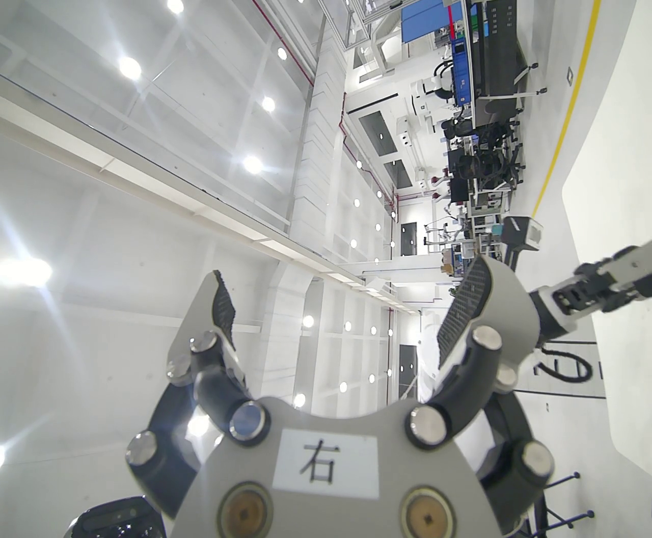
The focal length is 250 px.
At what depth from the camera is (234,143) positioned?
433.9 cm

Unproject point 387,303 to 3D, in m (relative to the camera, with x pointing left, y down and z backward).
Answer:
(-1.911, 1.440, -7.501)

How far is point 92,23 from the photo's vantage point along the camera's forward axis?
2.610 metres

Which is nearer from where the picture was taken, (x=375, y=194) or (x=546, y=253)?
(x=546, y=253)

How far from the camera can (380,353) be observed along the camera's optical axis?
7.490 metres

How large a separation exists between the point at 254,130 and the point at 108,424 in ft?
17.042

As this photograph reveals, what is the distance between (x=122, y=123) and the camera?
3014mm

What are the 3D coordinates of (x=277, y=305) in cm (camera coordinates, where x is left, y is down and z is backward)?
(85.8, 87.6, -432.3)

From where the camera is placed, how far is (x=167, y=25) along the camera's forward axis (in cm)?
335.6

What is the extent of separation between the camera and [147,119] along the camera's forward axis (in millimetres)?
3231

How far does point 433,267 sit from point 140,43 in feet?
22.568

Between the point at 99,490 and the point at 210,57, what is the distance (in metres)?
6.709

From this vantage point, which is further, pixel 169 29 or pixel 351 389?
pixel 351 389

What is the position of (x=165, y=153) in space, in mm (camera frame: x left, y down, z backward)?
(2391, -1541, -3459)

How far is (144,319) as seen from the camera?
3.102m

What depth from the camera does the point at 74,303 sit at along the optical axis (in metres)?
2.534

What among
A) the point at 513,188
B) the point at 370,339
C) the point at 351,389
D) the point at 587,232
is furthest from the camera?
the point at 370,339

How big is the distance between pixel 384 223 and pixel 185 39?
6.802m

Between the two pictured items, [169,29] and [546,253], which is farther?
[169,29]

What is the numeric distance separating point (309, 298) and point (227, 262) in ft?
7.097

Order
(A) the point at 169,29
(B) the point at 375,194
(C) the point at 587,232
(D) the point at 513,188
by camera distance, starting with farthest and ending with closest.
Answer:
(B) the point at 375,194 → (D) the point at 513,188 → (A) the point at 169,29 → (C) the point at 587,232

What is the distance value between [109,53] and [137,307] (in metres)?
3.381

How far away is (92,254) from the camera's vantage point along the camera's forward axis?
8.812 feet
